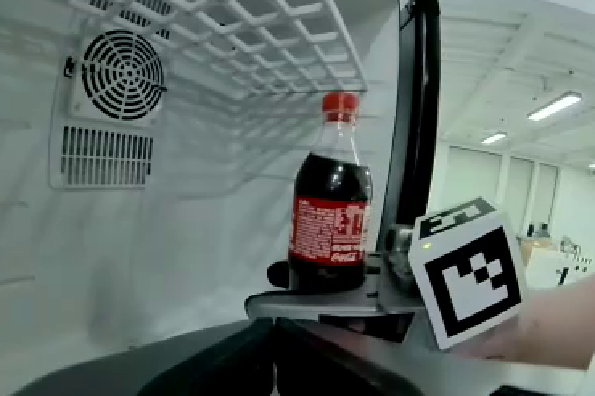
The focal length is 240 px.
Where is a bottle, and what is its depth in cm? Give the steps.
Location: (333, 182)
Edge pixels: (294, 189), (369, 196)
Span in pixels = sqrt((369 - 294)^2 + (196 - 189)^2) = 75 px
True span: about 5.3 cm
Distance = focal length * true span / span in pixels = 240 * 5.3 / 75 = 17.0 cm
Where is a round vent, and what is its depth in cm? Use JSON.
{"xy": [123, 70], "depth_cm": 17.8}
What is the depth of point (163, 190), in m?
0.251
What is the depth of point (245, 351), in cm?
8.2
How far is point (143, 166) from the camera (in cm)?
22.6
